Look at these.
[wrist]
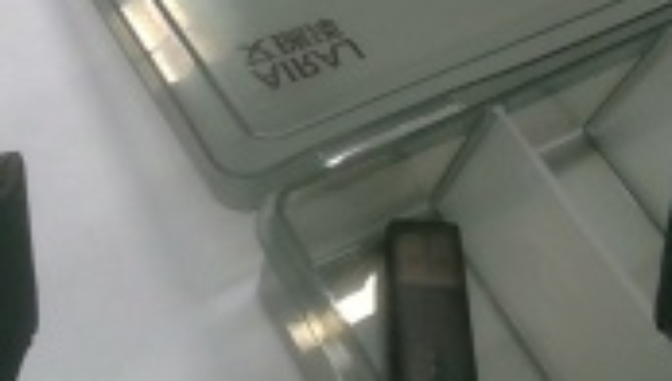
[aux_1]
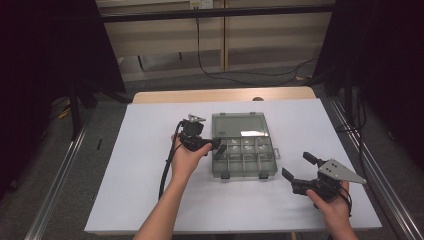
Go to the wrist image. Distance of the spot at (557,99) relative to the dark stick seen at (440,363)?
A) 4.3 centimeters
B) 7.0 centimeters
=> B)
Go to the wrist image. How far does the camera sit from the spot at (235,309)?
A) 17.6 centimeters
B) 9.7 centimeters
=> A)
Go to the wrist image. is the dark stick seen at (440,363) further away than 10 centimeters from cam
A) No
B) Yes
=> B)
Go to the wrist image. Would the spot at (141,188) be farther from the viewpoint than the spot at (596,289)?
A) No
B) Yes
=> B)
